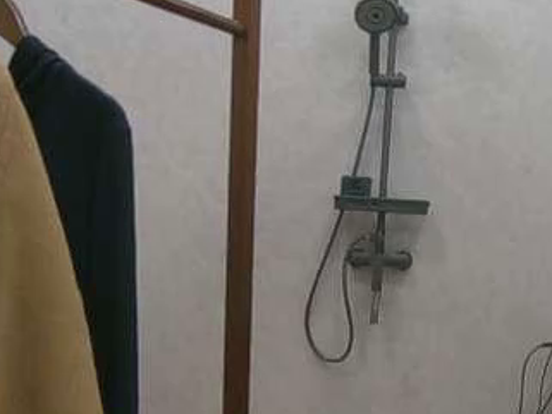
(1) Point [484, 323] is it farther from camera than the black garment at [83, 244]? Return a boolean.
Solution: True
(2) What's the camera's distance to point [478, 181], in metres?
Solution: 2.006 metres.
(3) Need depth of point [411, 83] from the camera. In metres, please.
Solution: 2.053 metres.
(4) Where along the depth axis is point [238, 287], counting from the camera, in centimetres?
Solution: 127.0 centimetres.
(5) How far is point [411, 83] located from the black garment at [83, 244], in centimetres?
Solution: 145.5 centimetres.
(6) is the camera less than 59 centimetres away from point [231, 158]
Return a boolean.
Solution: False
